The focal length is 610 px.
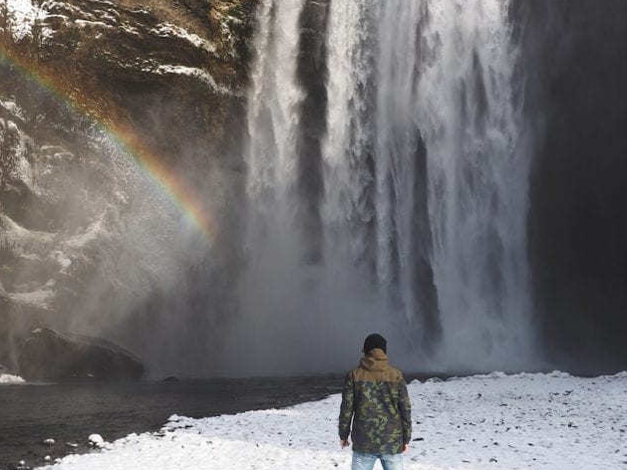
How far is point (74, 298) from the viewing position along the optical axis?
40557 millimetres

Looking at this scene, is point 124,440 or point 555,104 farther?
point 555,104

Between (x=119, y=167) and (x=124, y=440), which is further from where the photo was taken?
(x=119, y=167)

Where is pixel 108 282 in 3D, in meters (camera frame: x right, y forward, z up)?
(-14.52, 42.25, -3.34)

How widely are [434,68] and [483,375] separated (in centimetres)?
2335

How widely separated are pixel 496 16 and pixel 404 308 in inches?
846

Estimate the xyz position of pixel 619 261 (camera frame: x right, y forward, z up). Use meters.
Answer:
(19.58, 41.88, -1.66)

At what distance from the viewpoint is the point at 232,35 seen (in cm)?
4918

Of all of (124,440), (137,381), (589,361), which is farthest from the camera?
(589,361)

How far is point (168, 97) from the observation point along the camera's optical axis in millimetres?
46304

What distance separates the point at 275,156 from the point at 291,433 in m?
36.2

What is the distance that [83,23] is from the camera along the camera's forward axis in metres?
43.3

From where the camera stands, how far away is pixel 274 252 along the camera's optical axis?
48.6 m

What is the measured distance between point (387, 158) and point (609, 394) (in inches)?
1092

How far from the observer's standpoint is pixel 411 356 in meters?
44.3

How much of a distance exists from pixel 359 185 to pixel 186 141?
13.9 meters

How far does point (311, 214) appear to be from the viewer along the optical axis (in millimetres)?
48785

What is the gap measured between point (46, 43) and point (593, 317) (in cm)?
4223

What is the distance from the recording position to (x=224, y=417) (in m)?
18.0

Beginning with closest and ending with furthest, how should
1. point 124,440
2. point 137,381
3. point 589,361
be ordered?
point 124,440, point 137,381, point 589,361

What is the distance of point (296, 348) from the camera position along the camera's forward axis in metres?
46.9

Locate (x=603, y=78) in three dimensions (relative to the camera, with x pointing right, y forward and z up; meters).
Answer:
(18.46, 41.18, 10.11)

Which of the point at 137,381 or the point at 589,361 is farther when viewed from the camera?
the point at 589,361
